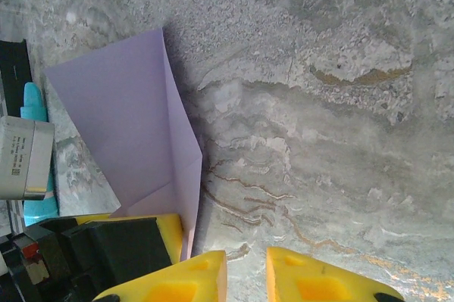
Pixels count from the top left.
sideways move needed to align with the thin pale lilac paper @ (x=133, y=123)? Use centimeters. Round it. Left by 8cm.
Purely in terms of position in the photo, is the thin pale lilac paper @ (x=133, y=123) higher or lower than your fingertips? Higher.
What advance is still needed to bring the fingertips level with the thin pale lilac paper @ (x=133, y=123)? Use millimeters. 126mm.
